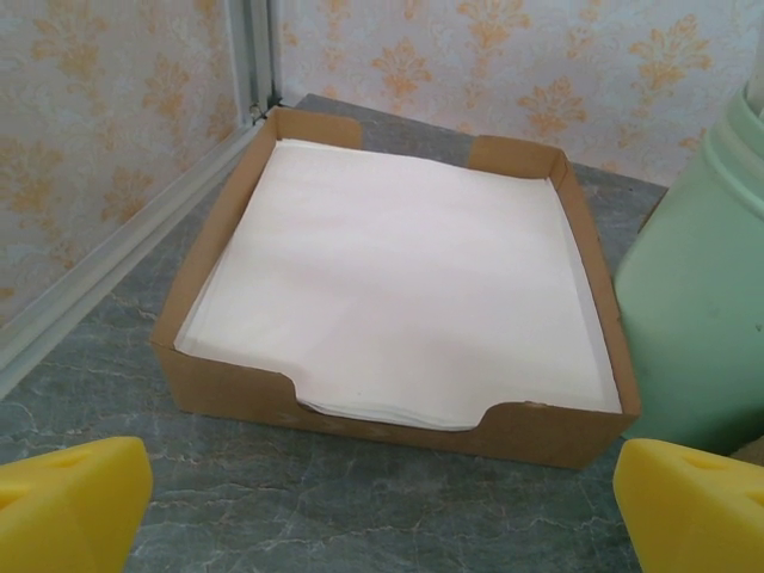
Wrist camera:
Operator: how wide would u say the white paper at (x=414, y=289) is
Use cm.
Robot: 20.2
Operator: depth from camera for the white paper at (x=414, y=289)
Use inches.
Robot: 9.9
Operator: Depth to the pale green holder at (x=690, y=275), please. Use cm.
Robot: 18.9
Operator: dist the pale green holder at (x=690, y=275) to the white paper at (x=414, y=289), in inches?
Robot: 4.9
